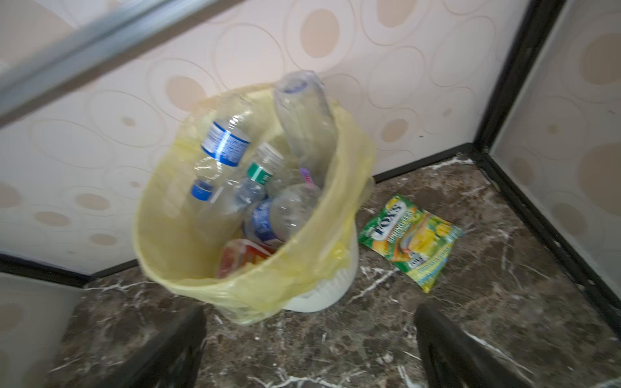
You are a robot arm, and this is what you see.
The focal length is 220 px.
1. Is it the case that the bottles at (225, 145) lies farther from the camera than the surface at (397, 366)? Write 1 for yes and 0 for no.
0
2. What's the z-distance of the surface at (214, 80) from the camera? Use a full sentence.
The image puts the surface at (214, 80) at a depth of 0.336 metres.
3. the depth at the surface at (401, 104)? Use a full sentence.
The scene depth at the surface at (401, 104) is 0.427 metres.
4. How far does the surface at (462, 232) lie from the point of view of this shot? Use a full sentence.
Judging by eye, the surface at (462, 232) is 0.417 metres from the camera.
5. The surface at (427, 203) and the surface at (201, 333): which of them is farther from the lens? Use a full sentence.
Of the surface at (427, 203) and the surface at (201, 333), the camera is farther from the surface at (427, 203).
6. Please determine how far apart the bottles at (225, 145) and the surface at (201, 333) are. Use a full sentence.
The distance separating the bottles at (225, 145) and the surface at (201, 333) is roughly 0.245 metres.
7. Could you estimate how far the surface at (264, 264) is from the camera? Use a full sentence.
Relative to the camera, the surface at (264, 264) sits at a depth of 0.171 metres.
